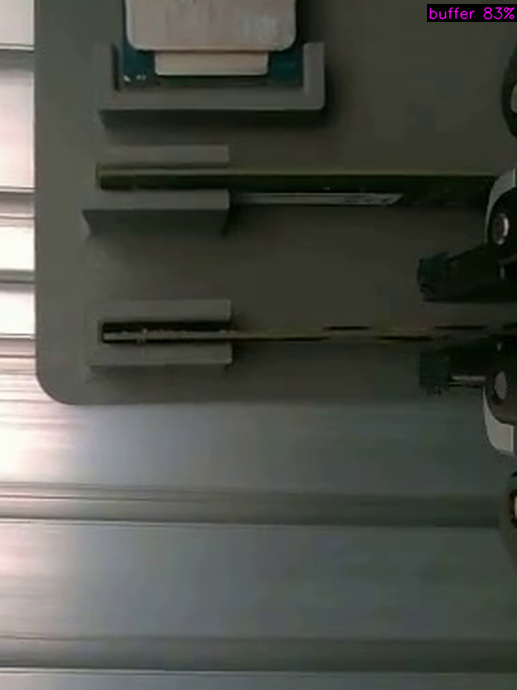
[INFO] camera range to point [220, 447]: 19.8 centimeters
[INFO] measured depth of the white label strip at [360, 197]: 19.0 centimeters
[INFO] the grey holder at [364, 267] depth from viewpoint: 19.8 centimeters
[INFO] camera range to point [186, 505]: 19.9 centimeters
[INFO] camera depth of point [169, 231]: 19.1 centimeters
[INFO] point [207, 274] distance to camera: 19.3 centimeters
